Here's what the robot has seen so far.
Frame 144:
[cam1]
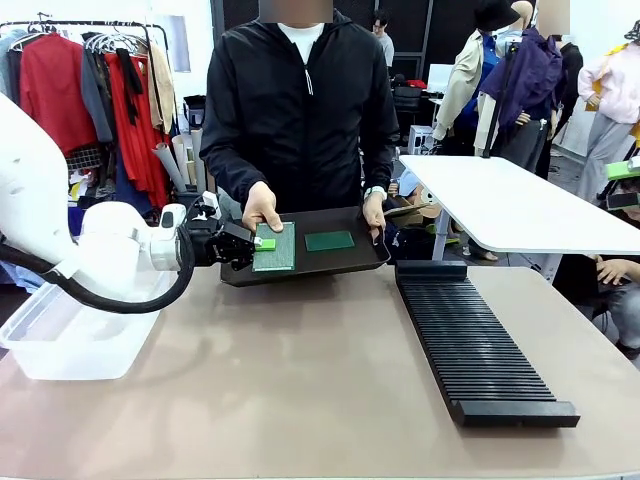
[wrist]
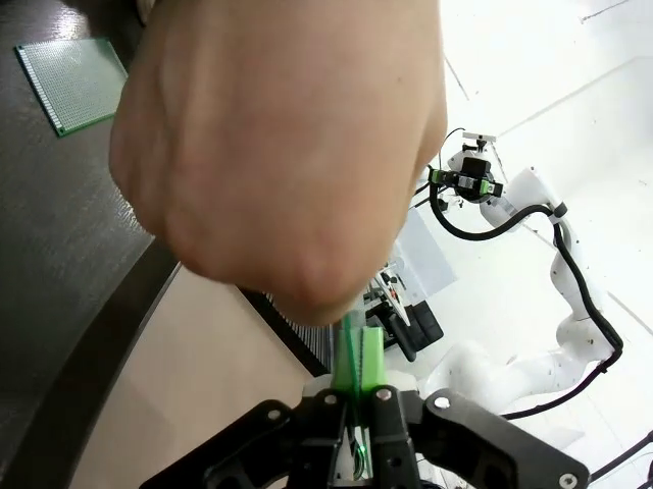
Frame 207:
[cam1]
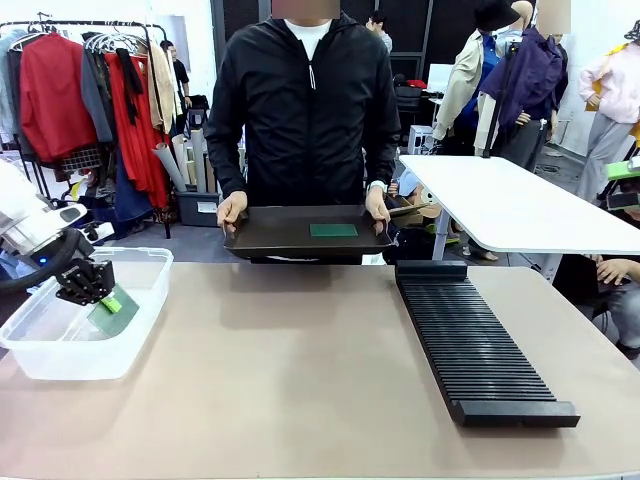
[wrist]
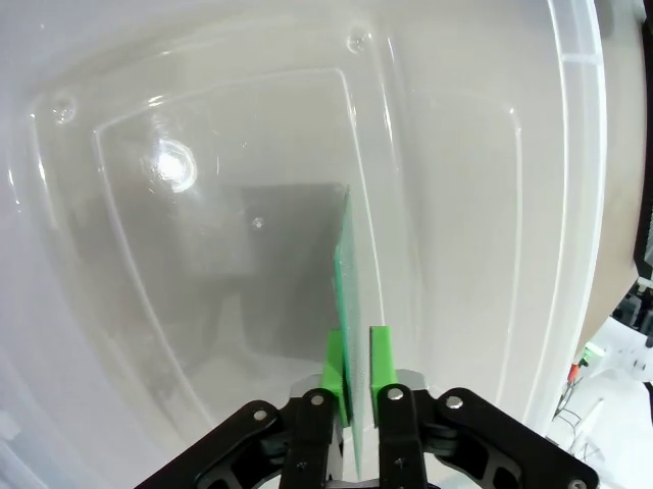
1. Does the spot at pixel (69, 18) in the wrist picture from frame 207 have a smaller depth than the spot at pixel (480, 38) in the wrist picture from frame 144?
yes
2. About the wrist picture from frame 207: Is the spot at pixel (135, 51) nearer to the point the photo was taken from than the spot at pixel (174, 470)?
no
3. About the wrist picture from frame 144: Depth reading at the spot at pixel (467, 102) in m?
~3.70 m
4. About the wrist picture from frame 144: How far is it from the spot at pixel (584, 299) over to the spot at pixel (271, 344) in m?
~0.68 m
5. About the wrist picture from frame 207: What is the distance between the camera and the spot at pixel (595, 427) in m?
~1.05 m
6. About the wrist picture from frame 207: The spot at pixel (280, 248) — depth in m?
~0.17 m
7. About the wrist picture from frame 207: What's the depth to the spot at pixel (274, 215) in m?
~0.17 m
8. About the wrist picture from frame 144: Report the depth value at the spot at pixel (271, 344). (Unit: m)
~0.48 m
